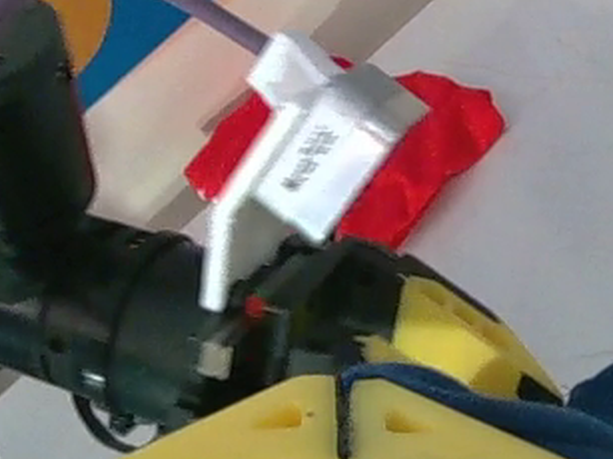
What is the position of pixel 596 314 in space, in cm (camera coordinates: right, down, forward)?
(16.9, 4.9, 45.8)

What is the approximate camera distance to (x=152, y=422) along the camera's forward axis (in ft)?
0.80

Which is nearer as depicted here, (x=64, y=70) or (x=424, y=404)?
(x=424, y=404)

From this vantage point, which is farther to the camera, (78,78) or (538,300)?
(78,78)

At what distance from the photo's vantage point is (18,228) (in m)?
0.22

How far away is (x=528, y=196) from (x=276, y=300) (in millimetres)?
356

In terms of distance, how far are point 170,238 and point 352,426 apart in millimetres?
183

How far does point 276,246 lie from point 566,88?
1.344 ft

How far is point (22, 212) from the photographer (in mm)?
219

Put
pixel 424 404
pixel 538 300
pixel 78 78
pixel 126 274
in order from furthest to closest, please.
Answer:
pixel 78 78, pixel 538 300, pixel 126 274, pixel 424 404

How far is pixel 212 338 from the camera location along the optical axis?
0.21 metres

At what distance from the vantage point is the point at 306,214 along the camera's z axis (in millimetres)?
214

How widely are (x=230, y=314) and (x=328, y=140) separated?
0.06m

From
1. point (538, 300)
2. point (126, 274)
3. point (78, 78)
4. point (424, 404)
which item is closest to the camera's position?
point (424, 404)

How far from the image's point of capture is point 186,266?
0.805 ft

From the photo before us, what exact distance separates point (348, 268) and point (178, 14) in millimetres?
527

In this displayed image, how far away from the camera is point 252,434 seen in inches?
3.09

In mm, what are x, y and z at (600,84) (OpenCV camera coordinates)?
(216, -106, 559)

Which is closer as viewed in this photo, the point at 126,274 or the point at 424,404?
the point at 424,404

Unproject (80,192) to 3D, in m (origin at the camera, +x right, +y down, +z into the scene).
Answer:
(-0.066, -0.011, 0.234)

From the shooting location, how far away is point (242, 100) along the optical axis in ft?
2.58

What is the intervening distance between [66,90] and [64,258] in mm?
58

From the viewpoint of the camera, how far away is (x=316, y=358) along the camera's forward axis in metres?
0.21
